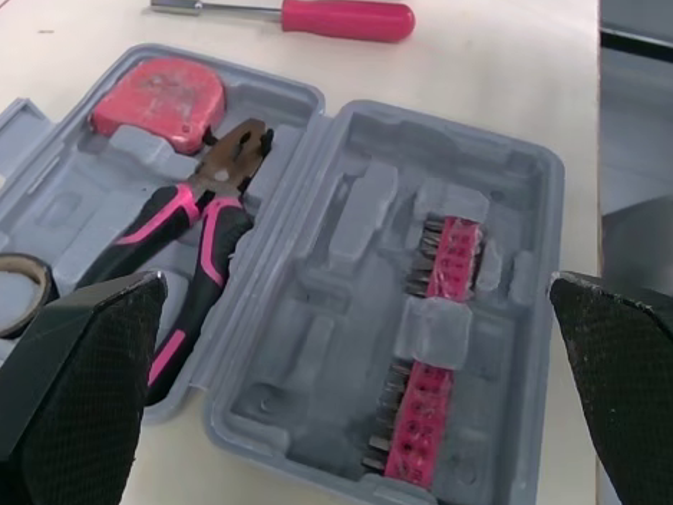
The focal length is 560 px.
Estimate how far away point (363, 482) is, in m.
0.187
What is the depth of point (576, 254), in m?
0.269
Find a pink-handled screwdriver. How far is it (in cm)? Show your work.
Pixel: (382, 22)
Edge pixels: (150, 2), (414, 24)
Span in the image = √((414 - 150)² + (24 - 2)²) = 265 px
True span ≈ 17.5 cm
Distance from the camera = focal length × true span / span in the image = 560 × 17.5 / 265 = 37.0 cm
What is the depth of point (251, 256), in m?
0.243
